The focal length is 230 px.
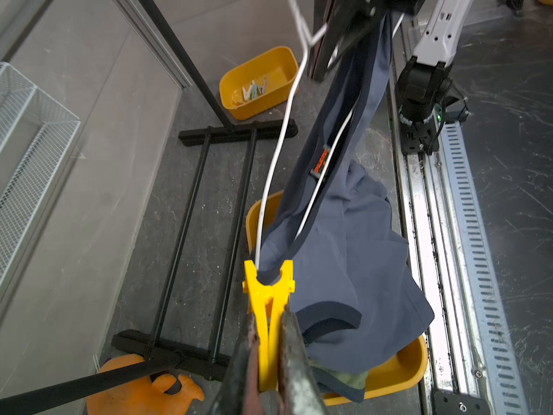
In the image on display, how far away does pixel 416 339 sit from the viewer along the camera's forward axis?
0.361 metres

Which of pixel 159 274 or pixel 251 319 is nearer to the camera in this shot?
pixel 251 319

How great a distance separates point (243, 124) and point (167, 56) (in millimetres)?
401

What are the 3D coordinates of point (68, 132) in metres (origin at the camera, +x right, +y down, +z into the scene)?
(-0.425, -0.144, 0.454)

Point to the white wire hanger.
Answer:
(279,150)

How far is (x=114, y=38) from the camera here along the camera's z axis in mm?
645

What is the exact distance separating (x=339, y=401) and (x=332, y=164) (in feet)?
1.097

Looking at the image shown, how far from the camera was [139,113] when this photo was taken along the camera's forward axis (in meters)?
0.719

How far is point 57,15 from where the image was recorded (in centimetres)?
51.7

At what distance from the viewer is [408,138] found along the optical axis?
53.6 centimetres

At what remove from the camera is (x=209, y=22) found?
2.343 ft

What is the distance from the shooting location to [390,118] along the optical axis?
578 millimetres

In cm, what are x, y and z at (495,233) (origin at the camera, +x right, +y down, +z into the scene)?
(39.8, 4.4, 43.7)

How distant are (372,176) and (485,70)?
0.360m

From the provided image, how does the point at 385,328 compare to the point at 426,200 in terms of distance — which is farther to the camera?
the point at 426,200

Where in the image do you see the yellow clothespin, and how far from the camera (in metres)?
[268,291], 0.099 metres

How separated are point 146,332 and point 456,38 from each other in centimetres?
84.0

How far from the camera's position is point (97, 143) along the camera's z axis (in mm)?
598

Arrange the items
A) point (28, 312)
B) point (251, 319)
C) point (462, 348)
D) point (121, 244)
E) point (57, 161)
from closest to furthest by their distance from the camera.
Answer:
point (251, 319) < point (462, 348) < point (57, 161) < point (28, 312) < point (121, 244)
